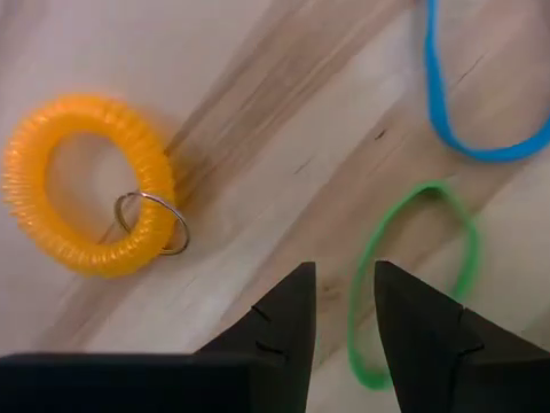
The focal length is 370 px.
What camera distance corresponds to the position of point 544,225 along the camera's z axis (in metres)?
0.110

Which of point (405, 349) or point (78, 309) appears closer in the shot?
point (405, 349)

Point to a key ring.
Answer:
(88, 182)

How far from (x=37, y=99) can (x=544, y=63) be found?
14.8 centimetres

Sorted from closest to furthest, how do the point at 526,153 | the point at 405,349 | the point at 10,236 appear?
1. the point at 405,349
2. the point at 526,153
3. the point at 10,236

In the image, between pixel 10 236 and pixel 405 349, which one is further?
pixel 10 236

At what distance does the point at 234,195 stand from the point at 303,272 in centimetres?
3.6

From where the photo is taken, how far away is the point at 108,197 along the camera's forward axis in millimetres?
121

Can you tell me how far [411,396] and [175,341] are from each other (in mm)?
88

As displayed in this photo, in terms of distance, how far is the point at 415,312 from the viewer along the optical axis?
0.238 ft

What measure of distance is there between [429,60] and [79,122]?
9.9 cm

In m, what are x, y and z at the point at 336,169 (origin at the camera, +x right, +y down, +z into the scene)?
(0.019, -0.011, 0.113)

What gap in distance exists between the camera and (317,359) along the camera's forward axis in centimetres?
13.2

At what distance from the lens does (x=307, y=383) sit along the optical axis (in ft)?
0.276

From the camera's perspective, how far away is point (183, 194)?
0.120 m

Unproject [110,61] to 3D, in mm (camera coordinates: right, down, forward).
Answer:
(-47, -42, 111)

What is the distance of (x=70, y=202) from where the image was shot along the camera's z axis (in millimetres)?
122

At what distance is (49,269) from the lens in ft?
0.432
